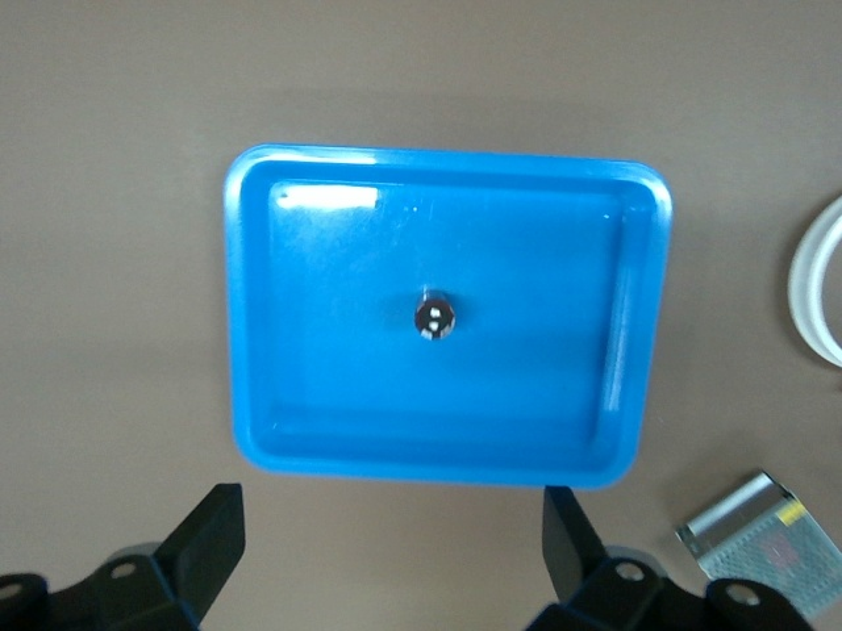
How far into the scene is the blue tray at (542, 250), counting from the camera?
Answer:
41.2 cm
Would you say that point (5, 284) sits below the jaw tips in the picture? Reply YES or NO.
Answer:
NO
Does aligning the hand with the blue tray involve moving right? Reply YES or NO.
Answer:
YES
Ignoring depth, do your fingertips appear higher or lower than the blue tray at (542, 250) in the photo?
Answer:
lower
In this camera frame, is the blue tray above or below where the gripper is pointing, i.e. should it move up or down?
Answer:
up
